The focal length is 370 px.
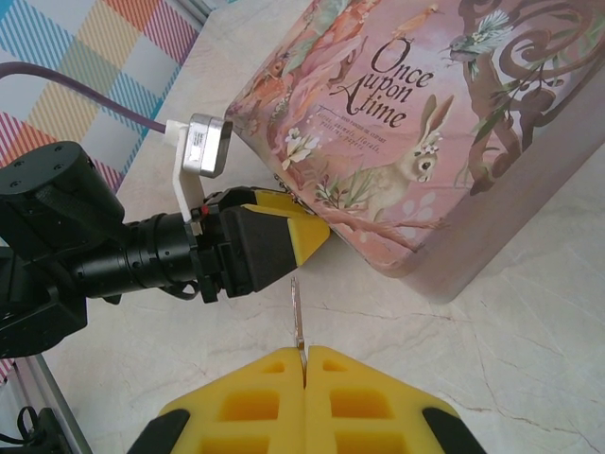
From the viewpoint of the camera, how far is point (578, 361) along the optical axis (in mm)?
193

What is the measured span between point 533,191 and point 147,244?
0.824 feet

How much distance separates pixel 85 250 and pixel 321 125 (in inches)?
7.24

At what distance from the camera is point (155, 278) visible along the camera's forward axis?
27.4 centimetres

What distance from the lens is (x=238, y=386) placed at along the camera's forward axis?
0.07 metres

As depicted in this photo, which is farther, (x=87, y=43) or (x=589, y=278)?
(x=87, y=43)

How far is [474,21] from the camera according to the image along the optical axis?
213mm

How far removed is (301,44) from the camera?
1.035 feet

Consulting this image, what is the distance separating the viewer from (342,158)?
0.23m

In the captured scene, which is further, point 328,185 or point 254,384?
point 328,185

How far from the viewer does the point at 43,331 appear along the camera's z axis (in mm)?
265

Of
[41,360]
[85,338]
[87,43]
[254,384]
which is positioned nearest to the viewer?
[254,384]

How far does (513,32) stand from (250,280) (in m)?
0.21

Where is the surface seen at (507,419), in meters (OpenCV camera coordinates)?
(0.115, 0.105, 0.202)

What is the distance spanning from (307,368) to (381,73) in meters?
0.22

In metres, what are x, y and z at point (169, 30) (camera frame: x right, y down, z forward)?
(-0.266, -0.410, 0.764)

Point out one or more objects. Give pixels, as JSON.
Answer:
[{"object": "key", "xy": [298, 317]}]

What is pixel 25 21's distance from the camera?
0.60 meters
